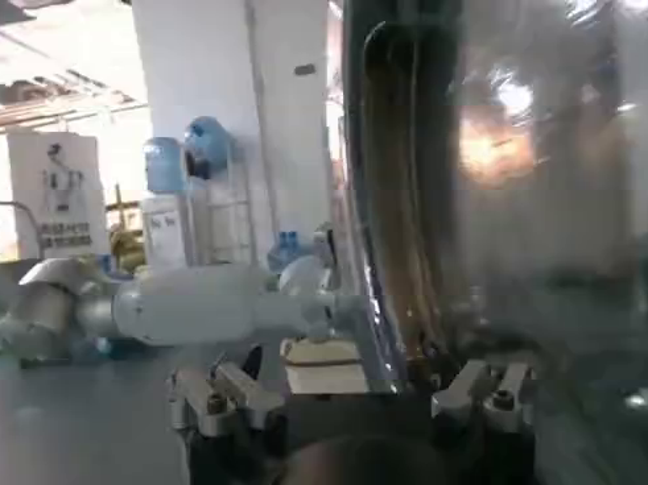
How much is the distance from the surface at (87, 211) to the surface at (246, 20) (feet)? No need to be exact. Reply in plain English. roughly 7 feet
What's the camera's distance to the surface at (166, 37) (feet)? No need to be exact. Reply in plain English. Looks like 13 feet.
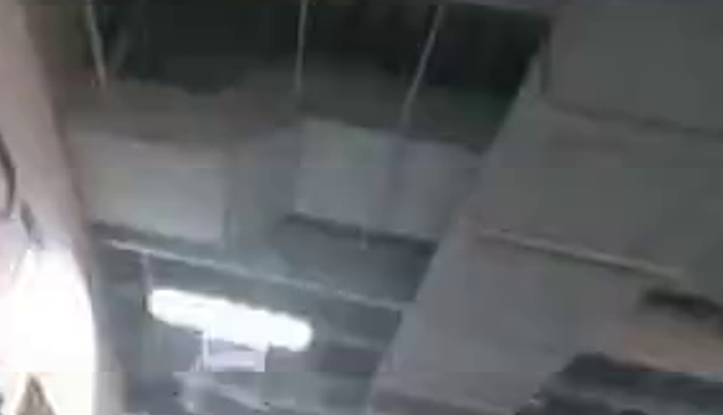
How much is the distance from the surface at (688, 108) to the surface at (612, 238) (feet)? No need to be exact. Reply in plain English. roughly 3 feet
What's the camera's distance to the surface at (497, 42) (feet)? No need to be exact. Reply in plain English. Looks like 14 feet.
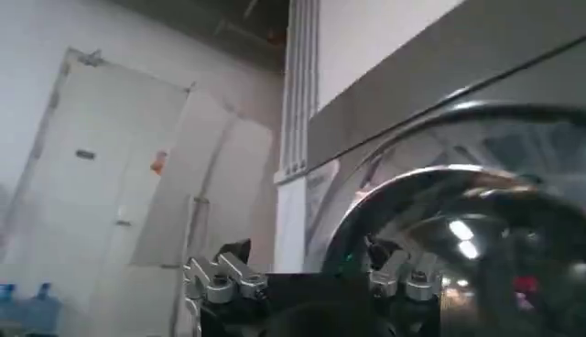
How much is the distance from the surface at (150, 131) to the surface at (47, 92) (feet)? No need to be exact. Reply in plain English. roughly 4 feet
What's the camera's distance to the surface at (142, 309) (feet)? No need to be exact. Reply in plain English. Looks like 11 feet.
